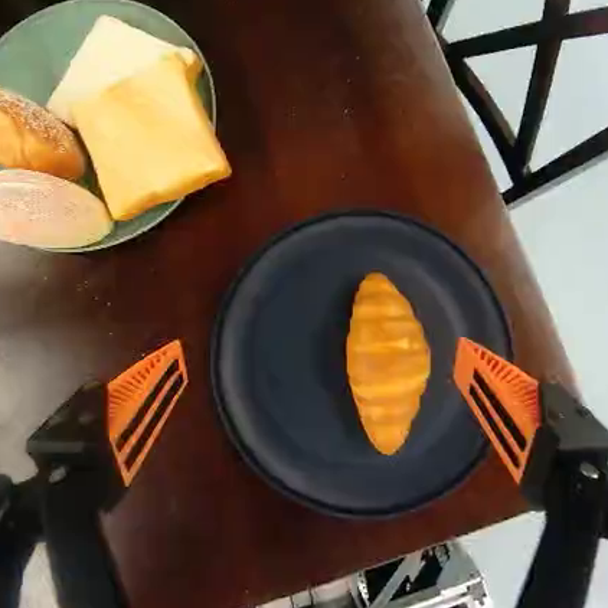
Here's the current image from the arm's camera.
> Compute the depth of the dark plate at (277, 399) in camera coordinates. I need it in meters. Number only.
0.303
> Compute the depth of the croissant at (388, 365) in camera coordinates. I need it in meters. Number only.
0.263
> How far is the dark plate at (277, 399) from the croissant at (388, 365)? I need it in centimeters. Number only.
10.6
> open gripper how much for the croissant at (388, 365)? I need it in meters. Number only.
0.067
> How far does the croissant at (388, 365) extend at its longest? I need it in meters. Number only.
0.142
